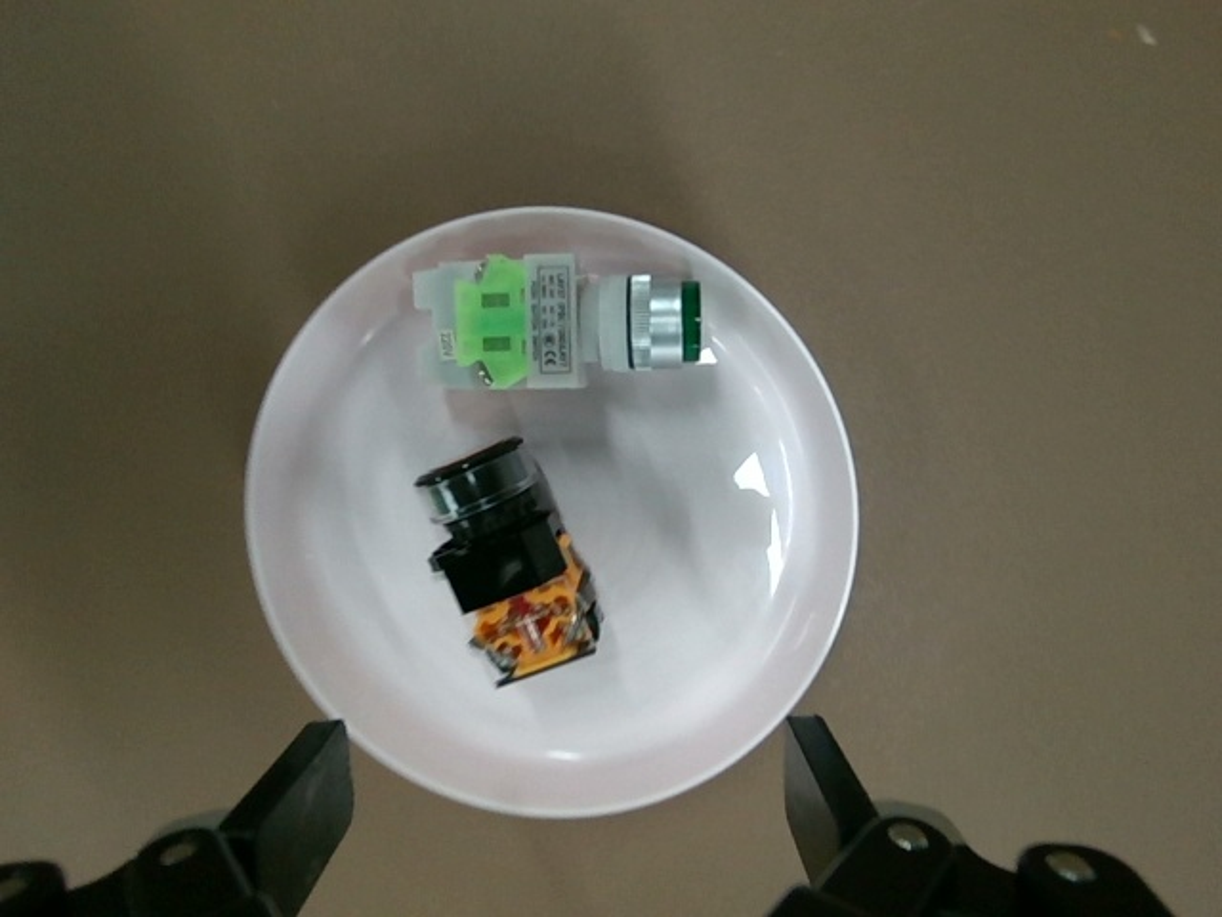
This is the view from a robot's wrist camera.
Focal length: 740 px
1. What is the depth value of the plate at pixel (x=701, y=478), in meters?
Close to 0.229 meters.
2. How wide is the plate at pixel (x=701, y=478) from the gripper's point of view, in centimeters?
Around 18.5 centimeters across.
